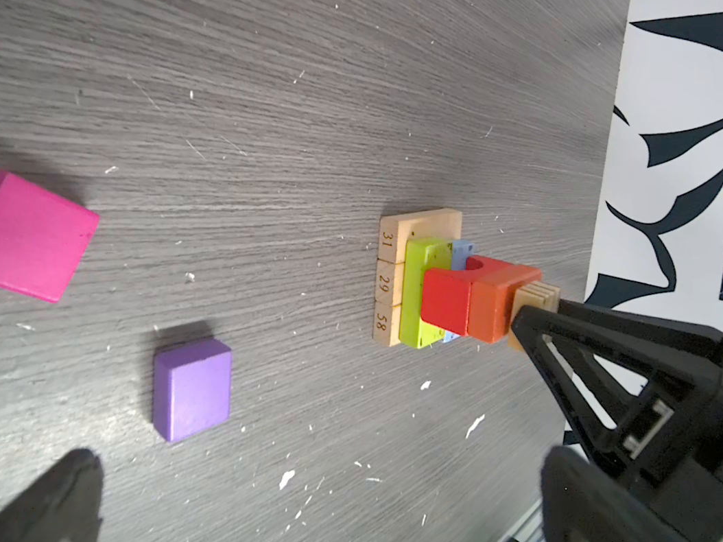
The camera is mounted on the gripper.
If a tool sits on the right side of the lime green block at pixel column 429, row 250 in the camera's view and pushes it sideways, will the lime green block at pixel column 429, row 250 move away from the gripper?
no
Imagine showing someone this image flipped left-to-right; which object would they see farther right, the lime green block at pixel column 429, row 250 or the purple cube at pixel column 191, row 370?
the purple cube
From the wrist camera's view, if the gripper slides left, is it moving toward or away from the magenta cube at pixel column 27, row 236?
toward
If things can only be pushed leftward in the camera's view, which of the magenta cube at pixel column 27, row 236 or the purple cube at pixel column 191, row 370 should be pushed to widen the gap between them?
the magenta cube
